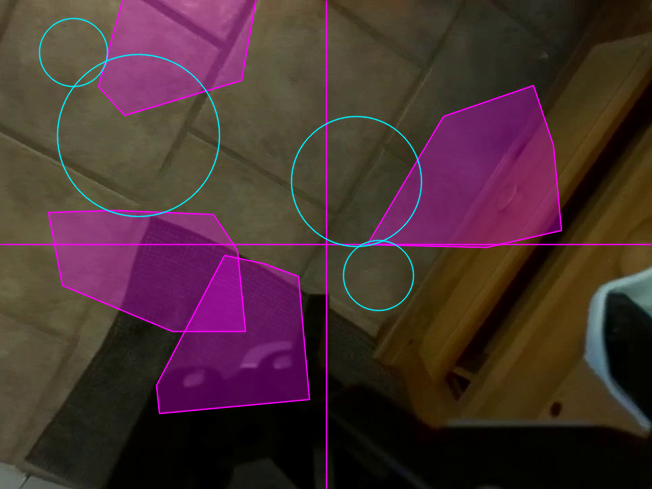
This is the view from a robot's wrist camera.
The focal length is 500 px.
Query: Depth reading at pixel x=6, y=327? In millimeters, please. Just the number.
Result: 970
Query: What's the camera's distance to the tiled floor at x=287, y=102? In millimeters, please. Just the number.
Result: 875
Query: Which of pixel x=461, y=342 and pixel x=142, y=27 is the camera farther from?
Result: pixel x=142, y=27
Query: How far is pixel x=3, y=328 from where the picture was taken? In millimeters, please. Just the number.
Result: 972
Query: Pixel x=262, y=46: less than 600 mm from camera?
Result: no
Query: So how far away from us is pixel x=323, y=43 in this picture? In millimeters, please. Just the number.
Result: 851
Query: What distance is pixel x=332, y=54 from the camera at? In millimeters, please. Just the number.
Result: 856
